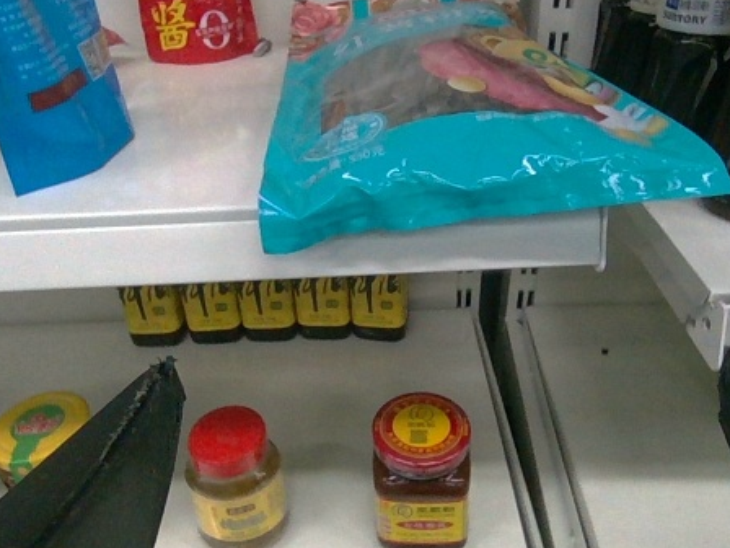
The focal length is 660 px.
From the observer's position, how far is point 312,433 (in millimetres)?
612

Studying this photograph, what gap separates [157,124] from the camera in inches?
16.70

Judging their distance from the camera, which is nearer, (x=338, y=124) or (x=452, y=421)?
(x=338, y=124)

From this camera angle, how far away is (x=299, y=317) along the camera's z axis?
0.71 metres

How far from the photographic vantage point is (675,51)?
1.393 feet

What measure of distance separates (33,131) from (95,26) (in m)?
0.09

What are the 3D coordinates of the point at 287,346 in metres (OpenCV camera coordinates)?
(-0.084, 0.077, 0.716)

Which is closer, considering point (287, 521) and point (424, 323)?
point (287, 521)

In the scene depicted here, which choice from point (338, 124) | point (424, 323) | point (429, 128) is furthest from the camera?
point (424, 323)

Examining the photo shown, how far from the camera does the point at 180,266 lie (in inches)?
12.31

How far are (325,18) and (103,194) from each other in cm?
31.8

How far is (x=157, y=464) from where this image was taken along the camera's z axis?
0.302 ft

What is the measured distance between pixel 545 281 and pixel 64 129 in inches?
22.00

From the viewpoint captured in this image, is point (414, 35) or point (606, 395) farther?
point (606, 395)

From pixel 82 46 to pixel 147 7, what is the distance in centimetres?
20.1

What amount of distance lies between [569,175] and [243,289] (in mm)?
469

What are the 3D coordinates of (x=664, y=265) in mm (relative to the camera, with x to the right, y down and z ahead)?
(177, -5, 384)

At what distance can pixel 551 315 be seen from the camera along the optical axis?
75.3 cm

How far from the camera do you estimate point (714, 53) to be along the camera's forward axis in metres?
0.41

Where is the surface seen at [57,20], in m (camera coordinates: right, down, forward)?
(-0.158, -0.130, 0.334)

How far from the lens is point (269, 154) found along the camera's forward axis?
32.4 centimetres

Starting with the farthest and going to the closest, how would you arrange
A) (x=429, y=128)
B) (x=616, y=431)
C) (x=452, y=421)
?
(x=616, y=431)
(x=452, y=421)
(x=429, y=128)

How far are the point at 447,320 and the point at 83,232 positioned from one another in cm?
50.7
